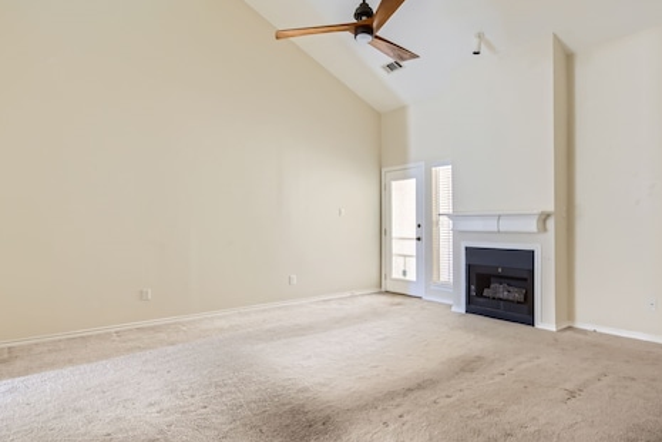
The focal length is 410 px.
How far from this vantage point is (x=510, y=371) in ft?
9.50

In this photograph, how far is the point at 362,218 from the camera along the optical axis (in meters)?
6.37

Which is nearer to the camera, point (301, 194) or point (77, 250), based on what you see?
point (77, 250)

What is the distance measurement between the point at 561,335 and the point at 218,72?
4737mm

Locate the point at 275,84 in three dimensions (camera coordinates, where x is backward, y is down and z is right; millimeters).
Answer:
(-5537, -1793, -713)

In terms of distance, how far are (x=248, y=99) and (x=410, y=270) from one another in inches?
130

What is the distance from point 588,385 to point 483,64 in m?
3.65

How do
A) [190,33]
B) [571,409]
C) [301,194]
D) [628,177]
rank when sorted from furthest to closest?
[301,194] → [190,33] → [628,177] → [571,409]

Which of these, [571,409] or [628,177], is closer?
[571,409]

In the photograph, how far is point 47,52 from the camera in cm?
407

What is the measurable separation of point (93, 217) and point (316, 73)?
342 cm

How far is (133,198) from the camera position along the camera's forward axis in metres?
4.47

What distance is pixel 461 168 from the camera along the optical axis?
5.10m

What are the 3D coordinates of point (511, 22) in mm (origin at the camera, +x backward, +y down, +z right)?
(-4132, -2033, 1861)

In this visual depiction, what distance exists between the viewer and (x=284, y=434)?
6.94 feet

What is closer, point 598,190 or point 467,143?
point 598,190

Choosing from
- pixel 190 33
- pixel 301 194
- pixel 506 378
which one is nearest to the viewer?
pixel 506 378

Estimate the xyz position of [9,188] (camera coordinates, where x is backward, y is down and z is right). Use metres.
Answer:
(-3.89, -0.28, -2.84)

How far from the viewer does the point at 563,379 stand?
270 cm

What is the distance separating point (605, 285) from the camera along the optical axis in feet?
13.0

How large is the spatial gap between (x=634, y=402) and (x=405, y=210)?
13.8ft

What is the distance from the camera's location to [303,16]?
5.13 metres

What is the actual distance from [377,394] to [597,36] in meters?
3.98
